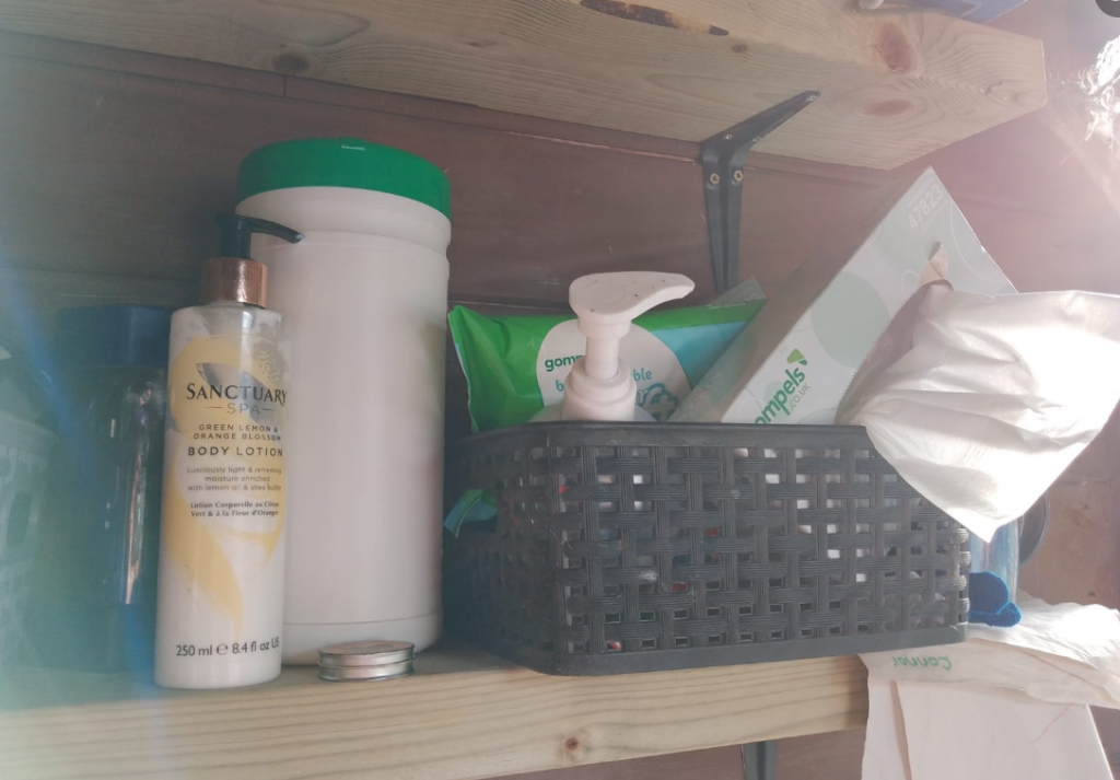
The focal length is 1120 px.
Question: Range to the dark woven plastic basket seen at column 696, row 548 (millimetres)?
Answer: 488 millimetres.

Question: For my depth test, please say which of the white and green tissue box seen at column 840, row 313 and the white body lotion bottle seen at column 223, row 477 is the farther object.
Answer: The white and green tissue box.

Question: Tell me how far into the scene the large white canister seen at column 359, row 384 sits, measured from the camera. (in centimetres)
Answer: 52.6 centimetres.

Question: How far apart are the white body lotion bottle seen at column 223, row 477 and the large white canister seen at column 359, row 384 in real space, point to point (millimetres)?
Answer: 84 millimetres.

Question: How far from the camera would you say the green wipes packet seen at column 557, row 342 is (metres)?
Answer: 0.578 metres.

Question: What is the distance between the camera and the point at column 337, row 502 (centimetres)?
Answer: 51.5 centimetres.

